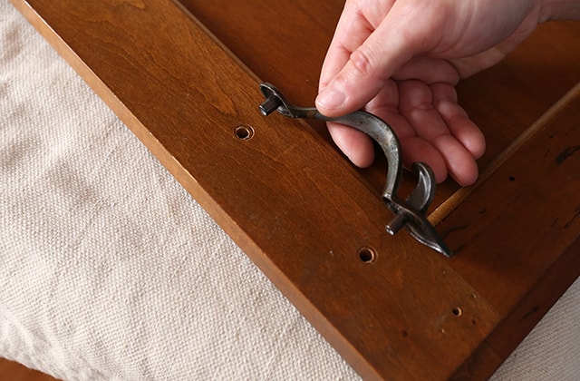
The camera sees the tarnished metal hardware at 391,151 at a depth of 40.0 centimetres.
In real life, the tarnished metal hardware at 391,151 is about 10.8 centimetres long.
